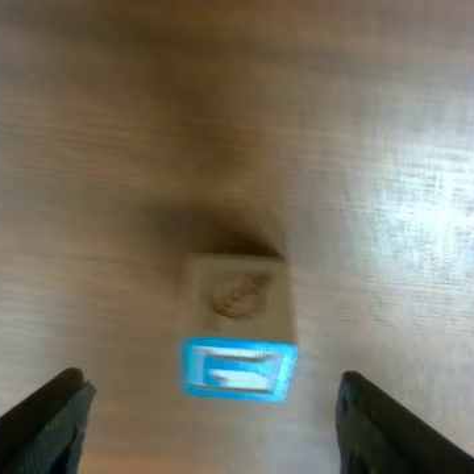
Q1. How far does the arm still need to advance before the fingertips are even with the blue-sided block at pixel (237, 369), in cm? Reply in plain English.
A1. The axial distance from the jaws to the blue-sided block at pixel (237, 369) is 2.0 cm.

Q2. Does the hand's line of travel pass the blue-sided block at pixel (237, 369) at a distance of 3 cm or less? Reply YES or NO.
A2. YES

